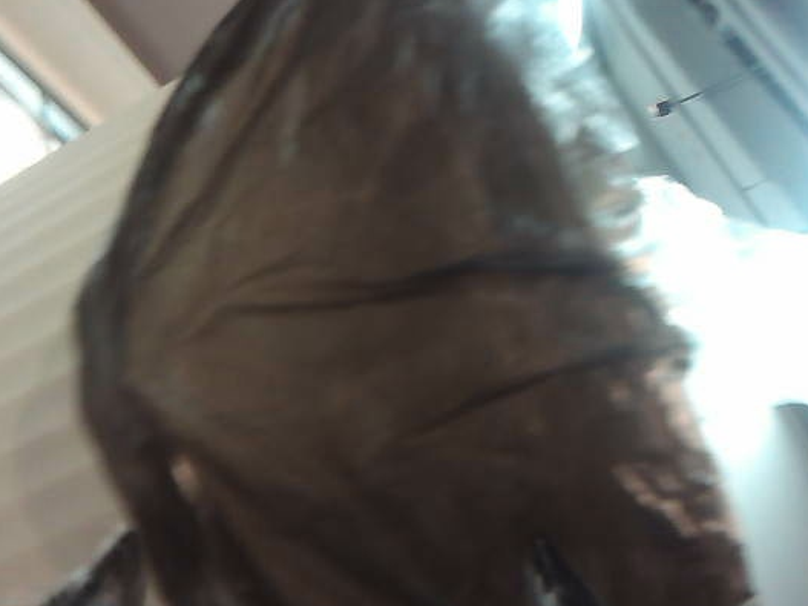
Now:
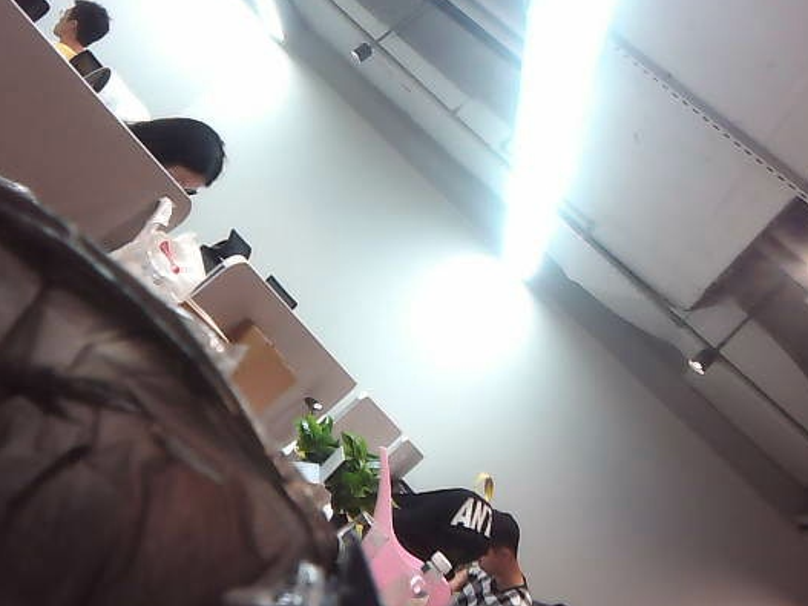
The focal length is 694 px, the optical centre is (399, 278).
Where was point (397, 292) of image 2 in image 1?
hidden
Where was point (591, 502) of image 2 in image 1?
out of view
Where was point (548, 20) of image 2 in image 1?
out of view
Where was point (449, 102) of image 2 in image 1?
[742, 178]
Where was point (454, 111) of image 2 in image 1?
[745, 189]
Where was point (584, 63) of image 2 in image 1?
out of view
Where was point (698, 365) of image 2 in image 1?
out of view
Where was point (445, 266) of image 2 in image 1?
hidden
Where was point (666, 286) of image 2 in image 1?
out of view
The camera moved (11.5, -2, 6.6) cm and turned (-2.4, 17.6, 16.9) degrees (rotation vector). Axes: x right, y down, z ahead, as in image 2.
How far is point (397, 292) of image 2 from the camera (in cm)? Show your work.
In image 1: hidden, so can't triangulate
Depth by eye ~ 496.1 cm
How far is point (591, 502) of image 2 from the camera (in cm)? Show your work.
In image 1: out of view, so can't triangulate
Depth by eye ~ 449.7 cm
